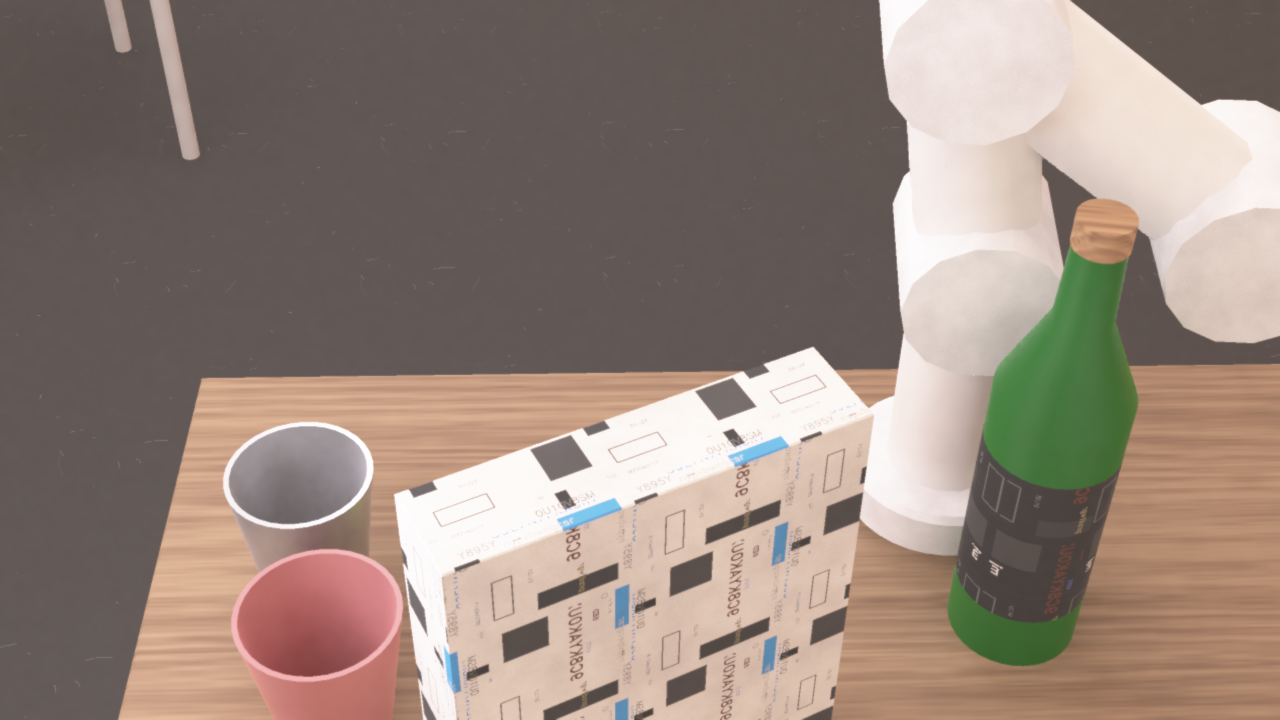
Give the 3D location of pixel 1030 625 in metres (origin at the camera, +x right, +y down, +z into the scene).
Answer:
(0.224, 0.152, 0.959)

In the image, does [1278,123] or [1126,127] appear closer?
[1126,127]

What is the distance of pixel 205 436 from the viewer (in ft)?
3.68

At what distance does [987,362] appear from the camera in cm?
94.9

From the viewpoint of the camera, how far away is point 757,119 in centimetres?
286.0

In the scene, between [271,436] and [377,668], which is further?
[271,436]

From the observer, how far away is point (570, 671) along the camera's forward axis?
2.483 feet

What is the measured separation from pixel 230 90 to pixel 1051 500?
2292 mm

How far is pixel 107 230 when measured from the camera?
261.4 cm

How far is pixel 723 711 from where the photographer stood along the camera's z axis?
0.84 m

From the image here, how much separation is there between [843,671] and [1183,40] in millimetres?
2387

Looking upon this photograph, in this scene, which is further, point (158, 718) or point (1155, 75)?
point (158, 718)

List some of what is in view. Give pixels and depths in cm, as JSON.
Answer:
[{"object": "cup", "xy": [301, 491], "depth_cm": 101.5}]

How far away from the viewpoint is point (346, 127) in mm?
2831

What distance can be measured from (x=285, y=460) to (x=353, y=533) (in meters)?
0.07

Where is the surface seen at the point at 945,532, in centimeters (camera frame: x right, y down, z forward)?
(18.8, 10.6, 102.9)

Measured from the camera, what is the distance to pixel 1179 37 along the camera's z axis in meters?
3.07

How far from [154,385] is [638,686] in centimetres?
170.7
